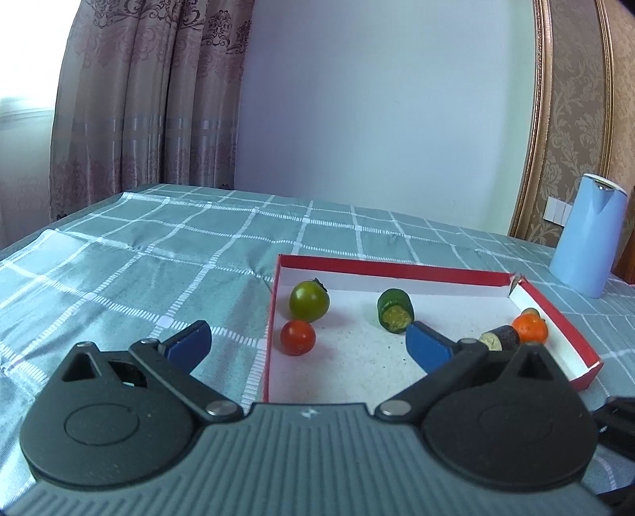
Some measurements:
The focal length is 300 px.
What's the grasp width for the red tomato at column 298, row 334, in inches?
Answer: 1.0 inches or so.
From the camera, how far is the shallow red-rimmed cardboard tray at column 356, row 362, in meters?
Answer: Roughly 0.213 meters.
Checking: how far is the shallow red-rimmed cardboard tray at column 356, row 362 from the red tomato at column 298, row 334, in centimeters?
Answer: It's about 5.1 centimeters.
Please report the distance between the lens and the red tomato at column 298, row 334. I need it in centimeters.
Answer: It's roughly 20.9 centimeters from the lens.
